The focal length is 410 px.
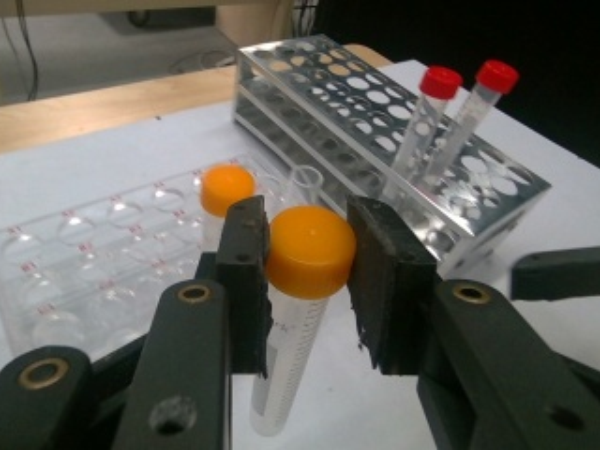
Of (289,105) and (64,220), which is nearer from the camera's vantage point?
(64,220)

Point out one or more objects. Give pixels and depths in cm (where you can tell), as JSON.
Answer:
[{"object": "uncapped tube", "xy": [304, 177], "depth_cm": 19.3}, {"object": "metal rack", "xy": [355, 104], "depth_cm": 32.1}, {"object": "clear plastic rack", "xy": [83, 272]}, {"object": "orange-capped tube", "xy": [310, 250], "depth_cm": 9.6}]

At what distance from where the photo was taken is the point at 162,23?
2.11 m

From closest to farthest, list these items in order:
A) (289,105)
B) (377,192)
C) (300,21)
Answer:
(377,192)
(289,105)
(300,21)

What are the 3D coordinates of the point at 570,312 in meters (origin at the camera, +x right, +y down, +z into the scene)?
(0.198, 0.064, 0.317)

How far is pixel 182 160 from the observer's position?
1.116ft

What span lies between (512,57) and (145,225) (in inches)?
42.25

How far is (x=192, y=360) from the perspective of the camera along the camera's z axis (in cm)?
5.5

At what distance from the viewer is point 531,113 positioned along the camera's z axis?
3.310 feet

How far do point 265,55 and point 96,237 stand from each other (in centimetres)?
23.0

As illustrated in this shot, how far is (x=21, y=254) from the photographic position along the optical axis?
0.17m

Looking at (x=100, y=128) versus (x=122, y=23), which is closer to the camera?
(x=100, y=128)

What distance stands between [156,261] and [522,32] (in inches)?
42.62

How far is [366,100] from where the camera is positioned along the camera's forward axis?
0.32m

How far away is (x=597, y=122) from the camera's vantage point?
0.91 meters

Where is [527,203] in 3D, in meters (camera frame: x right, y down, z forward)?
(0.148, -0.014, 0.278)

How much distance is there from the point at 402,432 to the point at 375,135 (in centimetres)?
18.7

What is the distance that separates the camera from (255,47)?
1.162 feet
